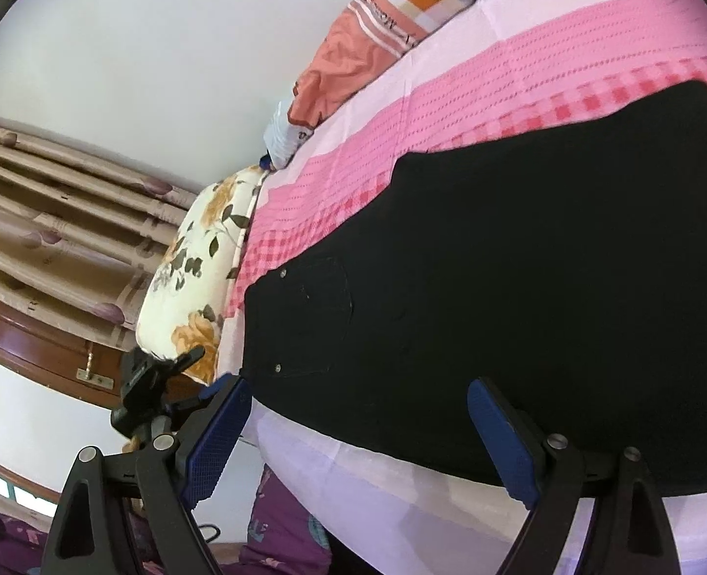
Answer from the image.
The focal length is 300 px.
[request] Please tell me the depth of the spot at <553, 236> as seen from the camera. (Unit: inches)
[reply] 5.1 inches
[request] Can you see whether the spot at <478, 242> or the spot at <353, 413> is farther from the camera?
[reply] the spot at <353, 413>
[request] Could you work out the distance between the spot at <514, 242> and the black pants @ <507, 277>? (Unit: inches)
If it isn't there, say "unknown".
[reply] 0.8 inches
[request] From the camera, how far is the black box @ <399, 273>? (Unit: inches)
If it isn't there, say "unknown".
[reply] unknown
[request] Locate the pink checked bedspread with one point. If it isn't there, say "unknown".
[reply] <483, 86>
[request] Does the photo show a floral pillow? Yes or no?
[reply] yes
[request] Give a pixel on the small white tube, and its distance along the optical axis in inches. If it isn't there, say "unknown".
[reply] unknown
